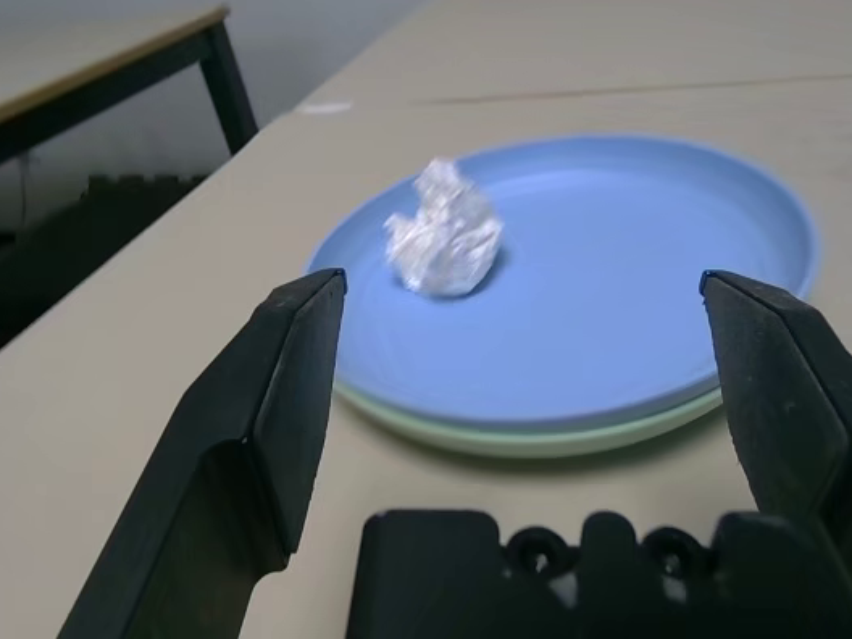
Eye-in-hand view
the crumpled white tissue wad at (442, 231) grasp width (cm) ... 5.0
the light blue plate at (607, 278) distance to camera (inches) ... 10.3
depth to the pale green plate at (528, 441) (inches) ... 7.0
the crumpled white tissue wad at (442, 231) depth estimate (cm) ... 25.9
